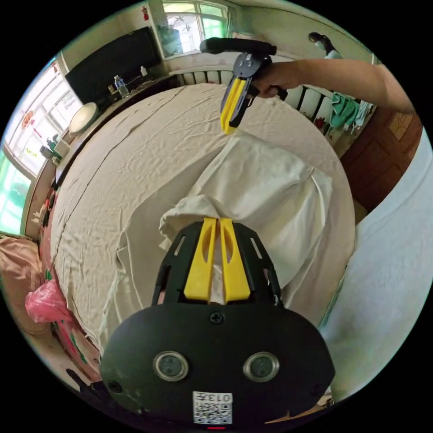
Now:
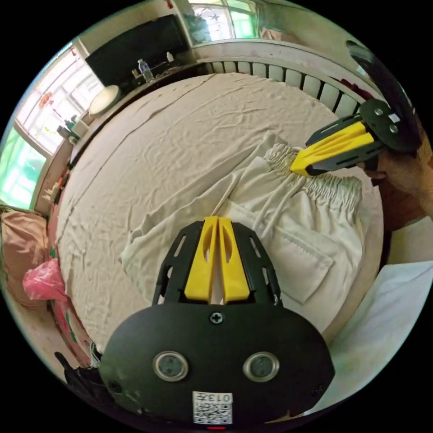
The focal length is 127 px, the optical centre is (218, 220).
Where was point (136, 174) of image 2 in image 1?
[123, 184]
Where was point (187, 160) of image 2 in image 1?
[165, 167]
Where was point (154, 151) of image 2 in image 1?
[136, 163]
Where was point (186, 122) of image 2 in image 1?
[162, 134]
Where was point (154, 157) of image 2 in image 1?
[137, 168]
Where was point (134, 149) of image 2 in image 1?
[118, 163]
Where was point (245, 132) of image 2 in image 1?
[211, 138]
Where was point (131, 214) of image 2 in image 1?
[122, 218]
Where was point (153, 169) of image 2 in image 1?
[137, 178]
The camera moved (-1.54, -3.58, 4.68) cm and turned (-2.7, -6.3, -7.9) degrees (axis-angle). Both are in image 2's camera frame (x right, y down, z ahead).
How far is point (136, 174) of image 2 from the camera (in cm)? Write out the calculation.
Match in image 1: (123, 184)
Lens distortion: too large to triangulate
Estimated depth ≈ 26.6 cm
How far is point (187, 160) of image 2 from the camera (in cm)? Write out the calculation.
Match in image 1: (165, 167)
Lens distortion: too large to triangulate
Estimated depth ≈ 24.9 cm
